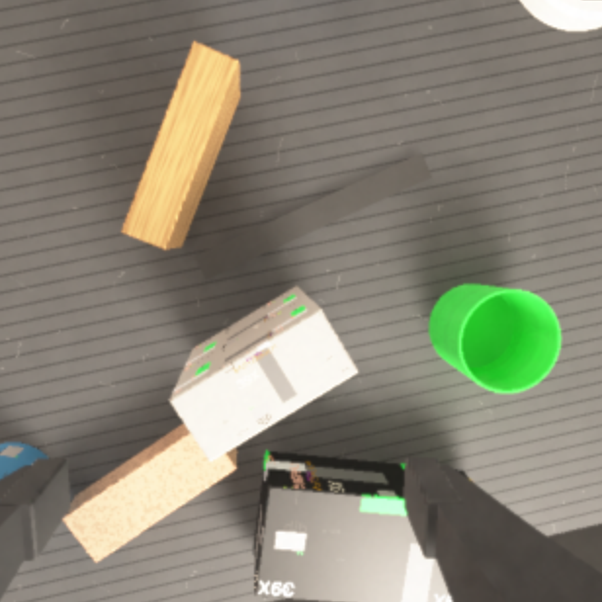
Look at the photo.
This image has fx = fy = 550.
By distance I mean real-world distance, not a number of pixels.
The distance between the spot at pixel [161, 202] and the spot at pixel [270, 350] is 9 centimetres.
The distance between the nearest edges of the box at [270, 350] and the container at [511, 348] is 7 centimetres.
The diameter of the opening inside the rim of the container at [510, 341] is 5 centimetres.
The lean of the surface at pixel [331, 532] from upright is 90°.
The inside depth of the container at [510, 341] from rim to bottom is 5 centimetres.
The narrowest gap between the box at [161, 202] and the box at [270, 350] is 6 centimetres.
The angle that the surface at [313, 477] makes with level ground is 90°.
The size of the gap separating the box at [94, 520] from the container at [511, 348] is 14 centimetres.
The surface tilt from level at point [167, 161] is 0°.
